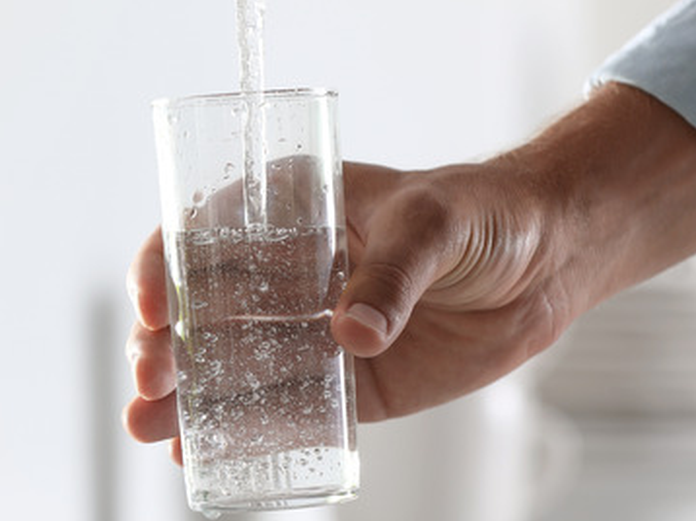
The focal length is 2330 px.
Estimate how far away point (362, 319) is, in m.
0.785
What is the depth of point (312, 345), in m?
0.789
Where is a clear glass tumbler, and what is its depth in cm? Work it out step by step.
Pixel: (259, 296)
Endpoints: (243, 94), (271, 506)
Size in the image = √((271 - 243)² + (506 - 94)²) = 413 px
Physical size ≈ 14.0 cm
Depth = focal length × physical size / size in the image = 2330 × 14.0 / 413 = 79.0 cm
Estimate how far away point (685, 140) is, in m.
1.030
